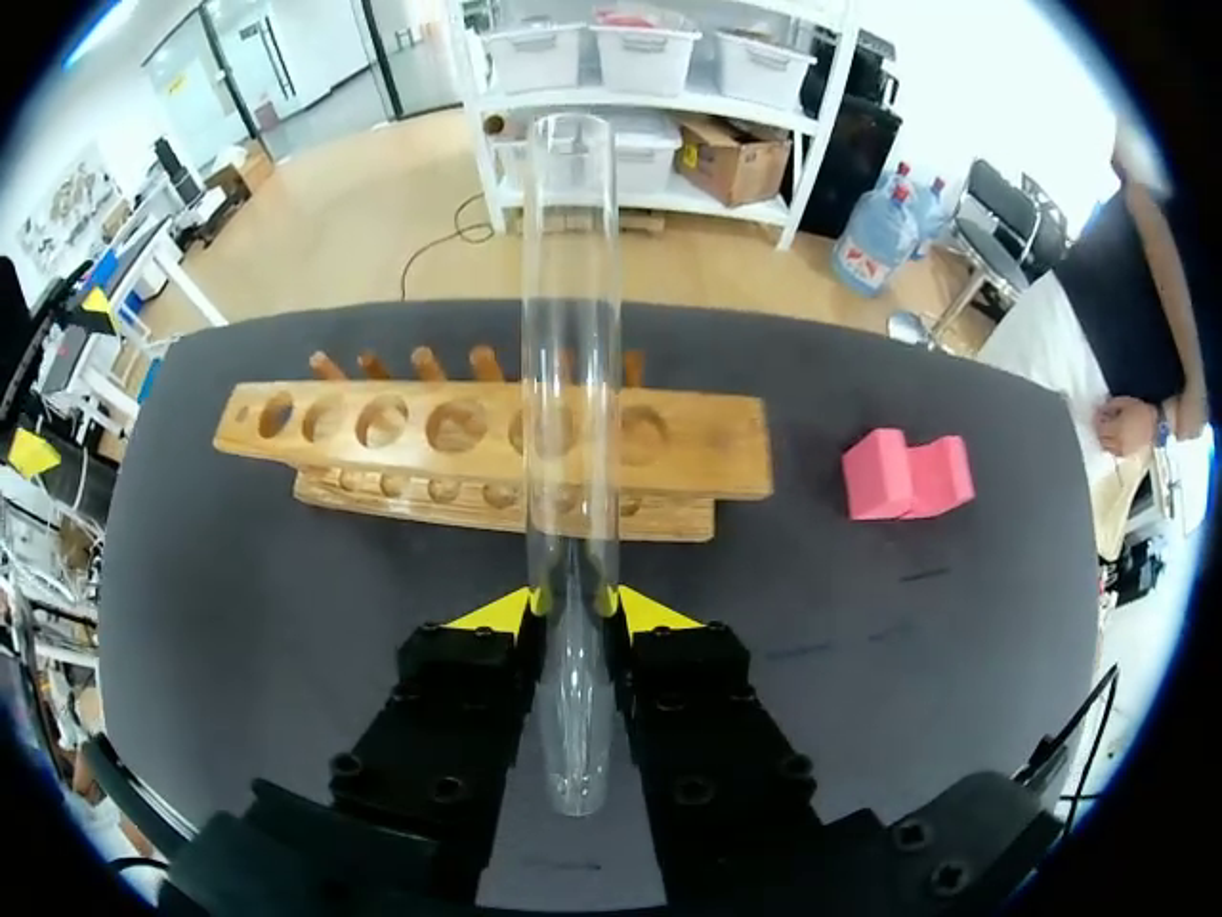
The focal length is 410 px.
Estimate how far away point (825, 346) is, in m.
0.245
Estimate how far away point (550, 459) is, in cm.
9.2
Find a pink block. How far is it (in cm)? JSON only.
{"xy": [875, 463], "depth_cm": 17.8}
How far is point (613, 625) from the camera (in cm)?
9.4
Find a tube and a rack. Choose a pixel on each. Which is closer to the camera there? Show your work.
Tube: pixel (569, 253), depth ≈ 8.5 cm
Rack: pixel (680, 195), depth ≈ 122.5 cm
Comparison: 8.5 < 122.5
Answer: tube
